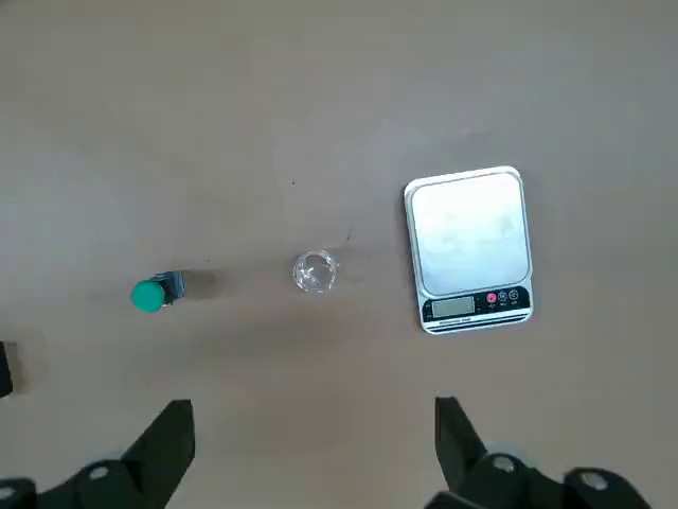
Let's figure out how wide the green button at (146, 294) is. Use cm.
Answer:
4.1 centimeters
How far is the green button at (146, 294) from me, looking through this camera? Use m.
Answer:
0.483 meters
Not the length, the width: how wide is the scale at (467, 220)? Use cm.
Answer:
14.4 centimeters
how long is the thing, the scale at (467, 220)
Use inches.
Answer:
8.0 inches
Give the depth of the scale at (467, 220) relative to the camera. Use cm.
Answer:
50.4 centimeters
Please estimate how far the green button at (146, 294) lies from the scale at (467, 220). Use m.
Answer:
0.396 meters
